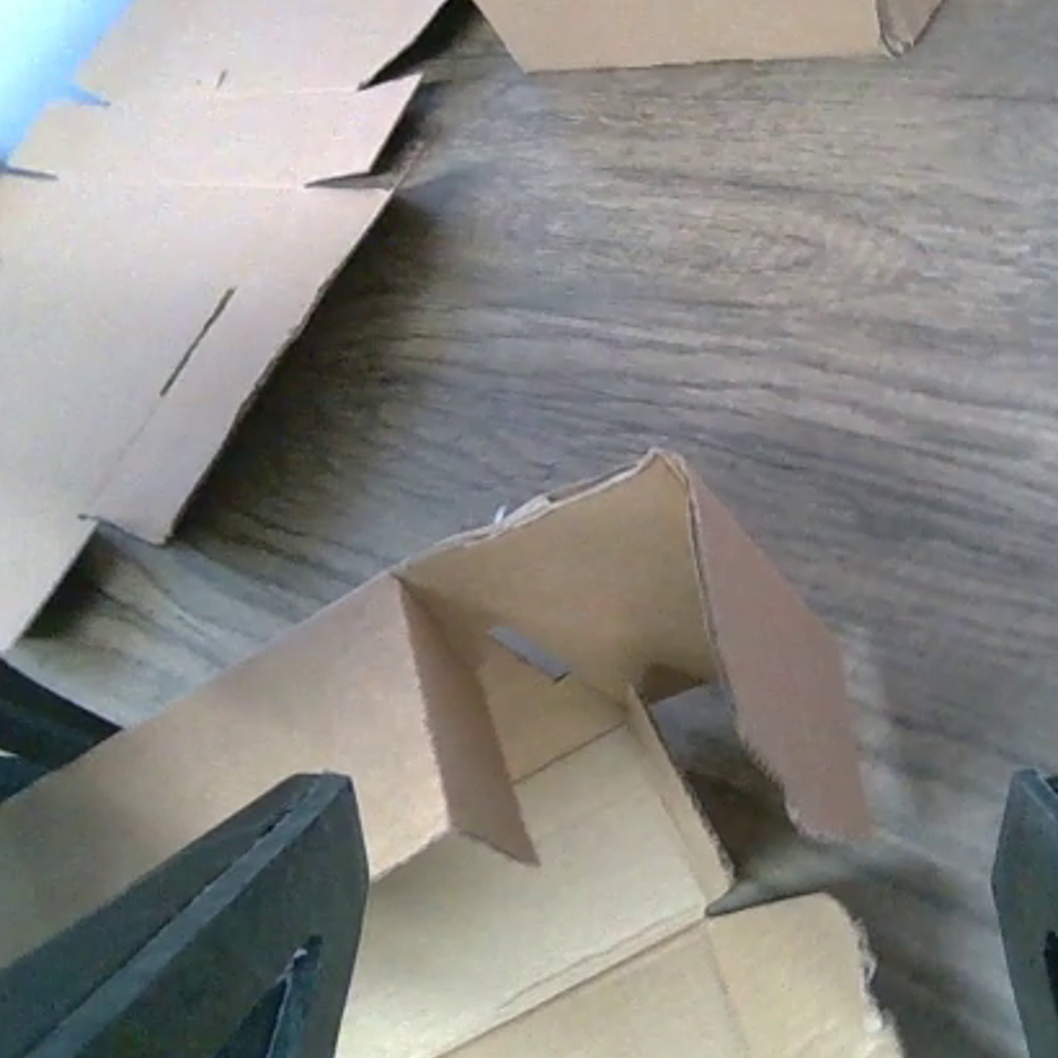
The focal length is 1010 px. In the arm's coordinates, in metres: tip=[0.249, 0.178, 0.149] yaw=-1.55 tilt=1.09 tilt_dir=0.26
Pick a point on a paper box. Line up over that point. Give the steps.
Paper box: pixel (540, 950)
Spot straight below the gripper: (969, 1005)
Offset right in the image ≈ -0.100 m
Offset up in the image ≈ 0.016 m
Image right, in the arm's axes = (cos(yaw), sin(yaw)) = (cos(-1.55), sin(-1.55)) = (0.021, -1.000)
Image up, in the arm's axes = (-sin(yaw), cos(yaw)) = (1.000, 0.021)
Move = offset right × image right + offset up × image up = -0.100 × (0.021, -1.000) + 0.016 × (1.000, 0.021) = (0.014, 0.100) m
Goal = tip + move = (0.249, 0.178) + (0.014, 0.100) = (0.263, 0.278) m
Distance to move = √(0.014² + 0.100²) = 0.101 m
Lined up already (within 0.02 m)? 0.101 ≥ 0.02, so no
